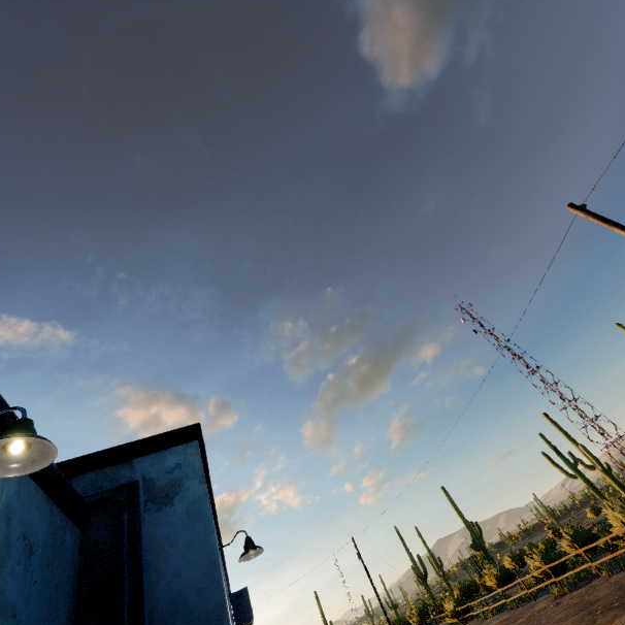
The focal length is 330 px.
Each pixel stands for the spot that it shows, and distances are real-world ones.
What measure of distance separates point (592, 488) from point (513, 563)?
1187 cm

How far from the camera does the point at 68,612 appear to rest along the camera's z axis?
3.71 m

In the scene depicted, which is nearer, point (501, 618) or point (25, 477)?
point (25, 477)

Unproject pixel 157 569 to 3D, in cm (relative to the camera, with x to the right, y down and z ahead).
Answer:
(-197, 325, 423)

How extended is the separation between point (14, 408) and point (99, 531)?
3.02 metres

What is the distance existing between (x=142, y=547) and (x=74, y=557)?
762 mm

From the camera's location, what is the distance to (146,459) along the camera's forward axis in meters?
5.23

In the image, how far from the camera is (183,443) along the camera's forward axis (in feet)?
18.0

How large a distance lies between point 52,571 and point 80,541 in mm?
929

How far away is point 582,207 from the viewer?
9590mm

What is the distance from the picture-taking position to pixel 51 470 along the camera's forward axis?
12.1 ft

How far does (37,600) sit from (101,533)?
132 centimetres

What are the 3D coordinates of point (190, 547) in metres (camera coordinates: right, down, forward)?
(-1.63, 3.11, 4.45)

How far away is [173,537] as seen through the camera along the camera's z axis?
14.8 ft

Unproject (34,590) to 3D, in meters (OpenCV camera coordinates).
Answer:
(-2.60, 2.60, 3.14)

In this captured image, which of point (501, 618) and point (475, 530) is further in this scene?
point (475, 530)

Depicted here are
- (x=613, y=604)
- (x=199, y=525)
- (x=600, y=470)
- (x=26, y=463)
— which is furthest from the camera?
(x=600, y=470)

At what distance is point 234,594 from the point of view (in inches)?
278

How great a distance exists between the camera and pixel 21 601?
2.91m

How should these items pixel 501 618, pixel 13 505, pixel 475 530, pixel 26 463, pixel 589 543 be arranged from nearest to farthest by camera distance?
pixel 26 463 < pixel 13 505 < pixel 501 618 < pixel 589 543 < pixel 475 530

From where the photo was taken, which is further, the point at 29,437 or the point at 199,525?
the point at 199,525

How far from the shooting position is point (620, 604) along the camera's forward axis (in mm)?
7429

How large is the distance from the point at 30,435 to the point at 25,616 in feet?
6.85
